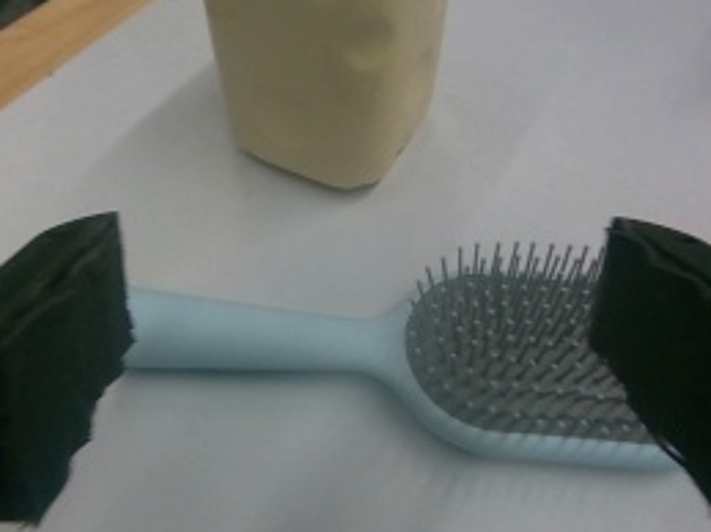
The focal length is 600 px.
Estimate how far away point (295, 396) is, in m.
0.221
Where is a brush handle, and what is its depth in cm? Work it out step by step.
Location: (196, 333)
Edges: (252, 370), (260, 307)
Size in pixels = sqrt((260 - 252)^2 + (370 - 307)^2) = 64 px
Actual size: about 2.3 cm
Depth = focal length * actual size / size in pixels = 600 * 2.3 / 64 = 21.6 cm
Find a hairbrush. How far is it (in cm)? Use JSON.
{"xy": [476, 349], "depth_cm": 20.0}
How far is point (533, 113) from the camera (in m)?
0.311
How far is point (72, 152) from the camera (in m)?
0.309
